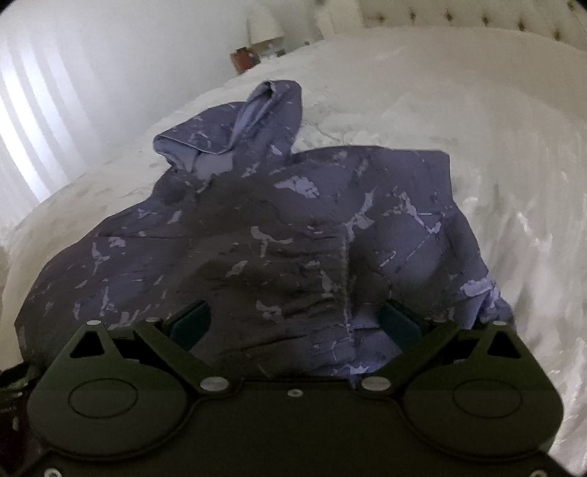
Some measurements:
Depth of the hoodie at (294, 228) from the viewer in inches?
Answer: 7.2
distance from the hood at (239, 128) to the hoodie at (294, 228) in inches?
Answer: 7.8
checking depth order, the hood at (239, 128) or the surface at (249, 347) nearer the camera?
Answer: surface at (249, 347)
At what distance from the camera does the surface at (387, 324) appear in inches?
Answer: 4.6
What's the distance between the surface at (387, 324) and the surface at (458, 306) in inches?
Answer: 1.6
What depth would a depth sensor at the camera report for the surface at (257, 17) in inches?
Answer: 44.5
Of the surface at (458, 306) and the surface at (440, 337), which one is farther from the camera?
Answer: surface at (458, 306)
